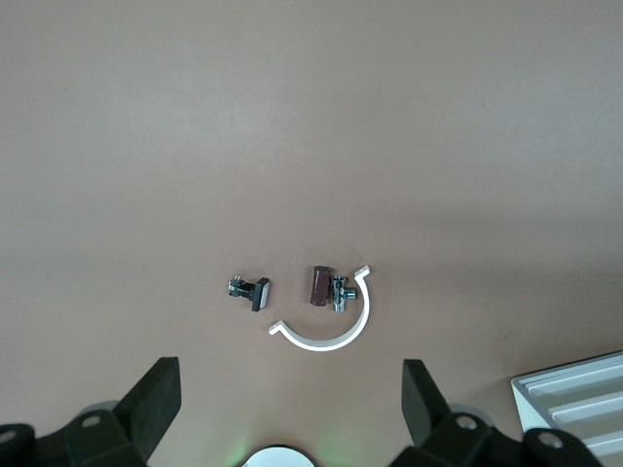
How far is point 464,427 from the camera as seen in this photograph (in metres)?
0.102

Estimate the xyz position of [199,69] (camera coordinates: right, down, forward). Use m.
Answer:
(-0.175, -0.255, 0.568)

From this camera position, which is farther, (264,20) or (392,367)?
(392,367)

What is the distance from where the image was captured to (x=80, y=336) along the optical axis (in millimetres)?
671

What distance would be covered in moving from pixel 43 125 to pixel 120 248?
0.227 meters

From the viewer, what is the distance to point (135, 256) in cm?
63.6

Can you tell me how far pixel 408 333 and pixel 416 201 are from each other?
0.226 metres

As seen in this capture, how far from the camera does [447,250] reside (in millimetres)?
613

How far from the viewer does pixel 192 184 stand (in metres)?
0.606

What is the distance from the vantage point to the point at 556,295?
2.044 feet

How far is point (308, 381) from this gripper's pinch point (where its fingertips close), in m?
0.545

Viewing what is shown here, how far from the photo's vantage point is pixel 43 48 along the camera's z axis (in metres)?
0.570

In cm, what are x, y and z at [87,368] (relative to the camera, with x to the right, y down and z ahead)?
(-41.6, 23.9, 68.4)

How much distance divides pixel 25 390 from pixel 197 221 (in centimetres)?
47.3

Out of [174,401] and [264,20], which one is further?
[264,20]

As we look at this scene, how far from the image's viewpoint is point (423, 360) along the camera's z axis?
0.656 m

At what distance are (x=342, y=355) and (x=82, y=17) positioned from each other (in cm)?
67.2

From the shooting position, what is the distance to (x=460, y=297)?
629mm

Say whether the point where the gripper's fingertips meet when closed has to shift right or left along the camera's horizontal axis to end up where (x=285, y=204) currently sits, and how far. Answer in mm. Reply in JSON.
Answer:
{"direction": "left", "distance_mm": 36}

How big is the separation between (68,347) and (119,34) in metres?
0.540

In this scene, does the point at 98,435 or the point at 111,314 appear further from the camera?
the point at 111,314

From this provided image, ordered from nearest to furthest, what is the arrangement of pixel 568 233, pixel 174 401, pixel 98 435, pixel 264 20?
pixel 98 435 → pixel 174 401 → pixel 264 20 → pixel 568 233

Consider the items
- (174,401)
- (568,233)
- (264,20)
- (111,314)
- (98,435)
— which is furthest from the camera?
(111,314)

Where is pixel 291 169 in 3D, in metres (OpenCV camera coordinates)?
(-0.036, -0.107, 0.596)

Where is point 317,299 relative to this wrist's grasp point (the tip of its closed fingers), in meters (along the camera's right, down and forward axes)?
(0.016, 0.037, 0.448)

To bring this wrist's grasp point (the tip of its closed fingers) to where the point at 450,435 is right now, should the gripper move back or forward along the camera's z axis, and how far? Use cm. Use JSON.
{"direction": "back", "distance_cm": 6.5}

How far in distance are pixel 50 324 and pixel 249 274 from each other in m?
0.377
